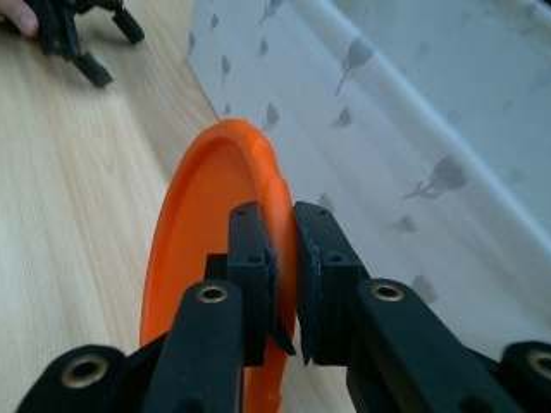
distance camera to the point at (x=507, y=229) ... 19 cm
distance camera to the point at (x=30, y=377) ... 25 cm
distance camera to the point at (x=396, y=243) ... 25 cm
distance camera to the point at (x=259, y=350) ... 8 cm
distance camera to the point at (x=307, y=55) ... 27 cm
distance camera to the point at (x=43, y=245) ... 30 cm
